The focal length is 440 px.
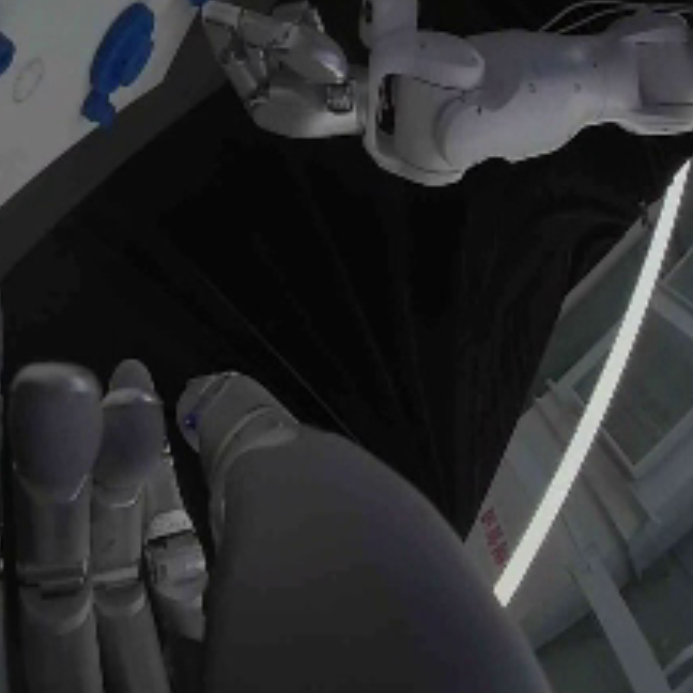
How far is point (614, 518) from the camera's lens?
205.6 cm

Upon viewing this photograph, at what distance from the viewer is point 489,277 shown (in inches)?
46.41

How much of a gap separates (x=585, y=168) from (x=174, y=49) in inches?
55.17

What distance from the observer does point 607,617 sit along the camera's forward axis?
1669 mm

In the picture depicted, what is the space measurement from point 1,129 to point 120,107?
20.0 centimetres

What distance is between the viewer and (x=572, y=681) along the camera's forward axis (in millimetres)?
1951

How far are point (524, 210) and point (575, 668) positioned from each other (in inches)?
78.71

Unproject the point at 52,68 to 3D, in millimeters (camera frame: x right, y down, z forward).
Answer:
(-154, -135, 195)

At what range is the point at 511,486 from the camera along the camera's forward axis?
2.791 metres

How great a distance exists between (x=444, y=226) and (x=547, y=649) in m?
2.210

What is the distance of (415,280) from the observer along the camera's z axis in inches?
39.79

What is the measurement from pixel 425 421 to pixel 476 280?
326 mm

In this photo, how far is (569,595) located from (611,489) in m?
0.523

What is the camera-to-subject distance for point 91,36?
8.52 inches

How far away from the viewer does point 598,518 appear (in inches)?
84.58

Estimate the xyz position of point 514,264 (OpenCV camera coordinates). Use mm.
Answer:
(488, -199, 1242)

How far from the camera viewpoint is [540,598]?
2.221 metres

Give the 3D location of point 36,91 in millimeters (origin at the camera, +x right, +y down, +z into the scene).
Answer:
(-163, -125, 192)
